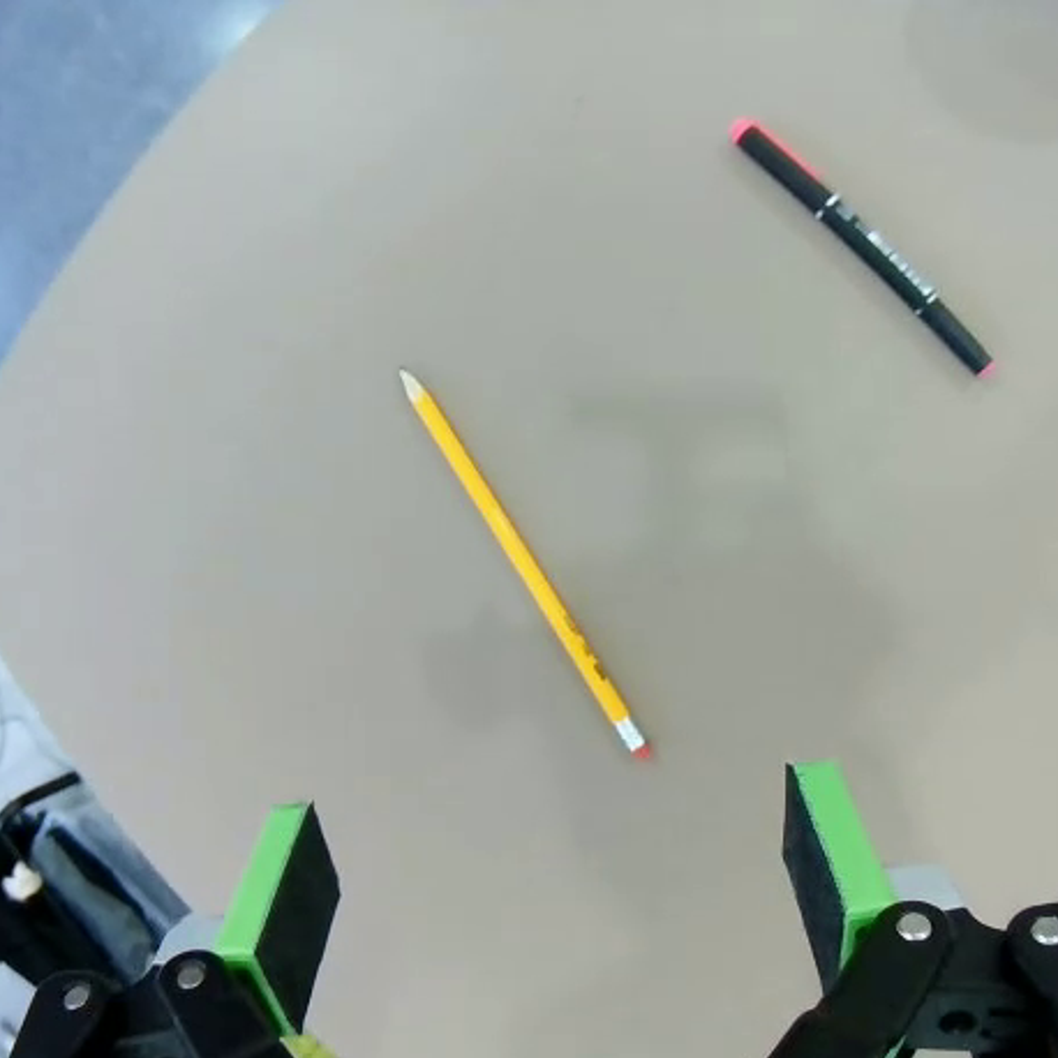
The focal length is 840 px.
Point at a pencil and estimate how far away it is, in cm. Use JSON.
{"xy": [423, 403], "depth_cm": 33.3}
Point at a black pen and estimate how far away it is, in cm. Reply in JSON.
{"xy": [765, 151], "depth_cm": 28.7}
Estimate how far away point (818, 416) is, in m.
0.304
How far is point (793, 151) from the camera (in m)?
0.294
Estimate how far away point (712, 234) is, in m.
0.305
